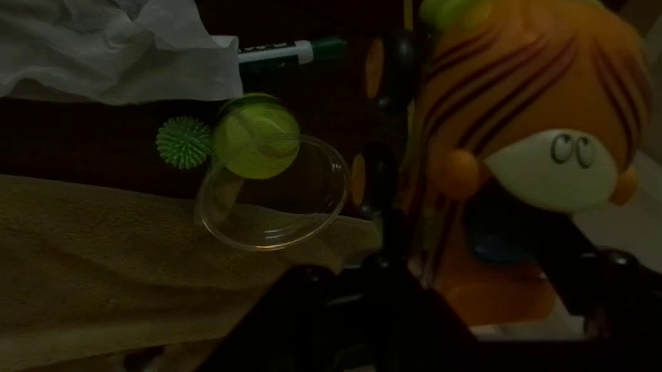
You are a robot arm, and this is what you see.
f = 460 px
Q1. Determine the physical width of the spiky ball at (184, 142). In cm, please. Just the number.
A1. 3.8

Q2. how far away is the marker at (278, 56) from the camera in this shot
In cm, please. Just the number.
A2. 33.0

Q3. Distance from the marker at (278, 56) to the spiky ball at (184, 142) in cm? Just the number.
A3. 9.2

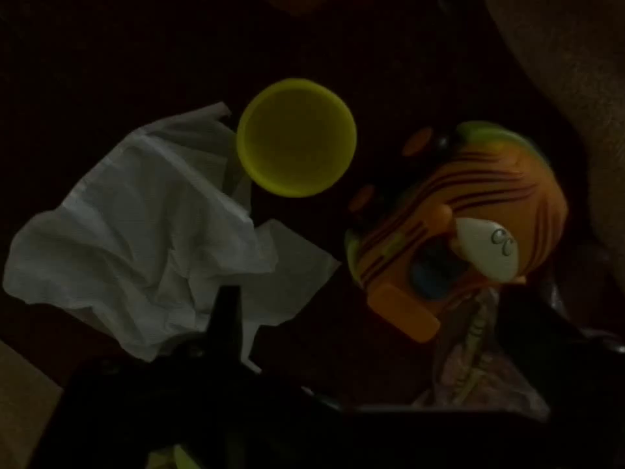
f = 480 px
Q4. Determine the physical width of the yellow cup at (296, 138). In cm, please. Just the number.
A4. 5.9

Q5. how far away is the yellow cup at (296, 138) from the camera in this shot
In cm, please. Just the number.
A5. 26.0

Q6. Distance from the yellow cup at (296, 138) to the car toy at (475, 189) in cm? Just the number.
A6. 9.6

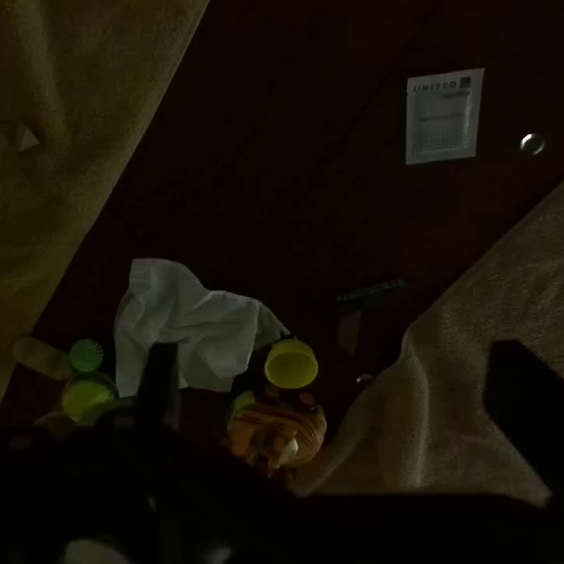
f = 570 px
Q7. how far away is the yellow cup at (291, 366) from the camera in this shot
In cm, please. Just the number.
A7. 65.6

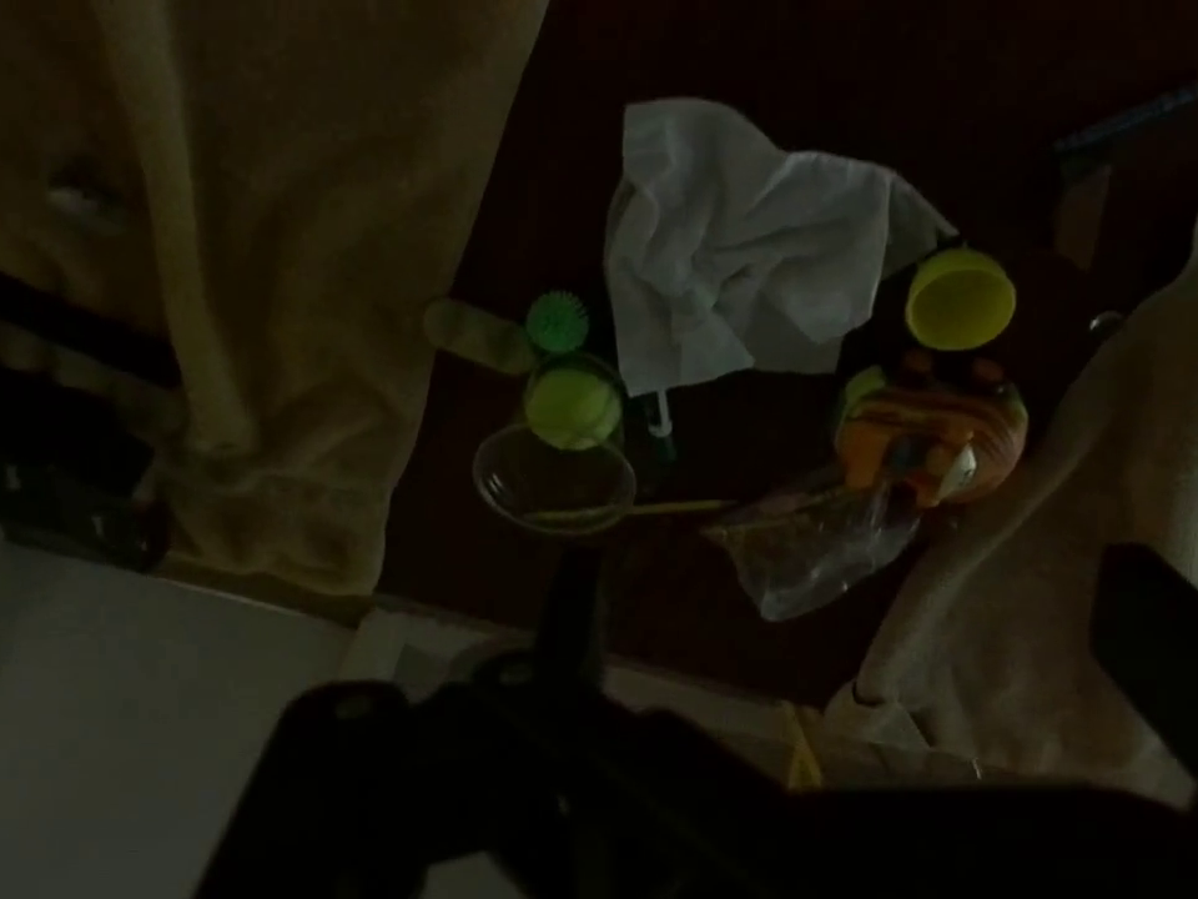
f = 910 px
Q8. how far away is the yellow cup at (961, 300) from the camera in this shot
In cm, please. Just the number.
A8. 52.2

